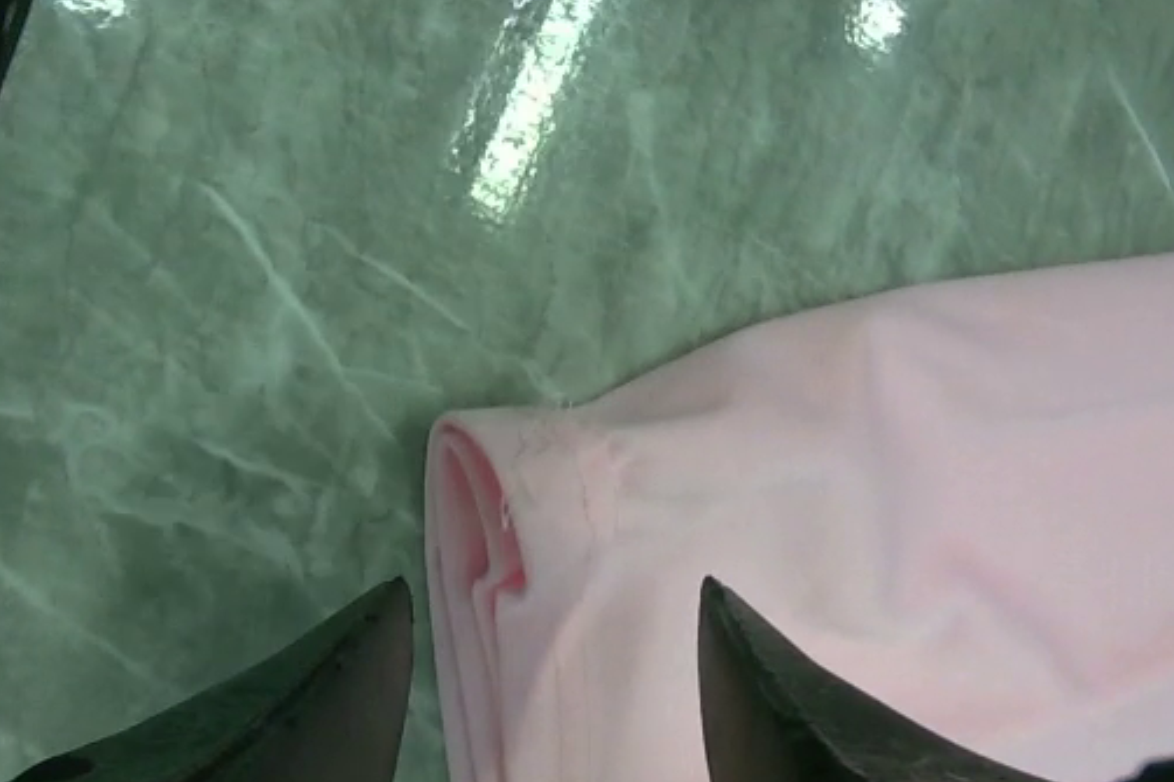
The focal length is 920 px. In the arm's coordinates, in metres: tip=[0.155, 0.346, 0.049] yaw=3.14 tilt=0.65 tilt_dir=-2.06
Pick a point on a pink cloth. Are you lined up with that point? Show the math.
Pink cloth: pixel (1014, 496)
Going straight down, the gripper lands at: (516, 557)
Offset right in the picture ≈ 0.130 m
Offset up in the picture ≈ -0.008 m (measured parallel to the ground, though from here the point appears above the landing spot)
Picture right, in the arm's axes = (cos(yaw), sin(yaw)) = (cos(3.14), sin(3.14)) = (-1.000, 0.002)
Picture up, in the arm's axes = (-sin(yaw), cos(yaw)) = (-0.002, -1.000)
Move = offset right × picture right + offset up × picture up = 0.130 × (-1.000, 0.002) + (-0.008) × (-0.002, -1.000) = (-0.130, 0.008) m
New position = tip + move = (0.155, 0.346) + (-0.130, 0.008) = (0.025, 0.354) m
Length of the move = √((-0.130)² + 0.008²) = 0.130 m
Lined up (within 0.02 m)? 0.130 ≥ 0.02, so no
